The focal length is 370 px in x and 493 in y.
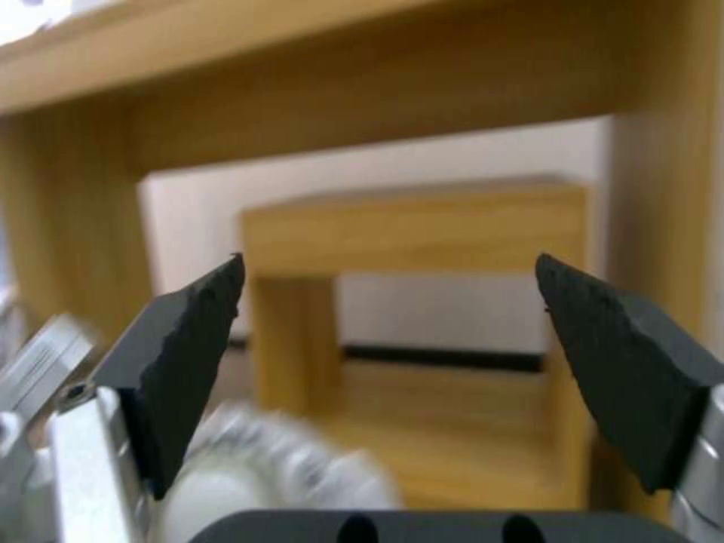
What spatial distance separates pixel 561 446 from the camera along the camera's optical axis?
1.991 ft

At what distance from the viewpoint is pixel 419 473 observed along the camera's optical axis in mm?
648

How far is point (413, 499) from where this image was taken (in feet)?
2.14

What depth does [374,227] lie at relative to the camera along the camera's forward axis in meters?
0.59

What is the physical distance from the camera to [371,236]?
59.0 centimetres

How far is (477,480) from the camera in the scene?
614 mm

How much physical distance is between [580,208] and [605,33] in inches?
11.68

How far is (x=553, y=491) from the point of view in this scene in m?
0.59

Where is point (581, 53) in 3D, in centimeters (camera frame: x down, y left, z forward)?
(-28.5, -37.4, 62.3)

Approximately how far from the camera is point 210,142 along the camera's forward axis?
0.89 meters

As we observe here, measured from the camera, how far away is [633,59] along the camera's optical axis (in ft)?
1.88

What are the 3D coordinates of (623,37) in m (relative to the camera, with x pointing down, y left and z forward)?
(-0.296, -0.431, 0.600)

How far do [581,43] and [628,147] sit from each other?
0.514 ft

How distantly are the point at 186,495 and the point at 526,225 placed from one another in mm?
475

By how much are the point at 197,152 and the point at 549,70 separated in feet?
2.60

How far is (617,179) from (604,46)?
0.18m

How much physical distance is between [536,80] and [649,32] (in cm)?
17.0

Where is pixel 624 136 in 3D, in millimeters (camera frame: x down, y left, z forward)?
(-177, -446, 618)
